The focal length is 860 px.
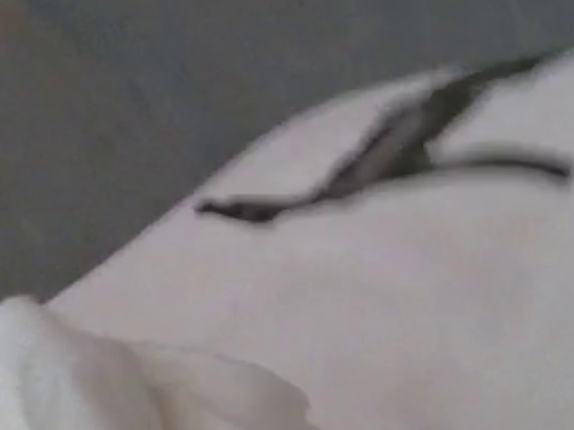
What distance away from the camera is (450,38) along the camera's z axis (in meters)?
0.351

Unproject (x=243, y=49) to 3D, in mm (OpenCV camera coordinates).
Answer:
(-23, -83, 444)

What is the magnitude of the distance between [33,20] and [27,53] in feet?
0.119

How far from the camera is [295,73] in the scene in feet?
1.325

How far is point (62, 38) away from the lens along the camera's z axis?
0.599 m

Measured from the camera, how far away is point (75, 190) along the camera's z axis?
48.0 cm

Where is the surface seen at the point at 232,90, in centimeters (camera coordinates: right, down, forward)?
(-2.8, -6.1, 43.0)

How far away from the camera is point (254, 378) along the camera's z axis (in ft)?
0.320

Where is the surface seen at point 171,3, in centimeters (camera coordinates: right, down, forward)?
(-7.0, -12.5, 52.0)

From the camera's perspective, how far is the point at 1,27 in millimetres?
692

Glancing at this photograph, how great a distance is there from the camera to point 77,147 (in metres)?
0.504

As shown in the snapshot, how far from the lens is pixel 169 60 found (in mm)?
486

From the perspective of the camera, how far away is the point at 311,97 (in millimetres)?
388
